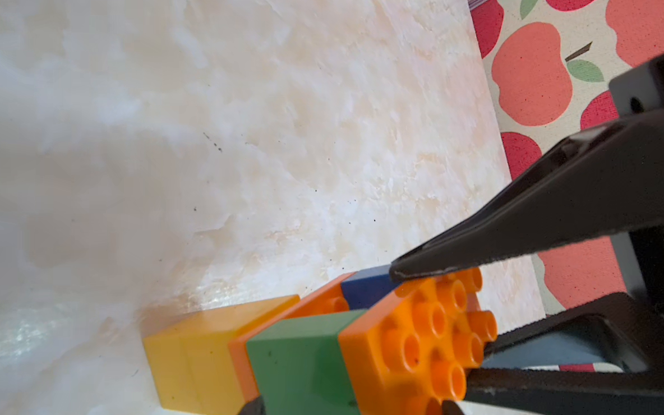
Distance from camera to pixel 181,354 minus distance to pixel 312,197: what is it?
Approximately -12.3 cm
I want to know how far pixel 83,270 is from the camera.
Approximately 16.9 cm
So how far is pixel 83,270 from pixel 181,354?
Approximately 5.6 cm
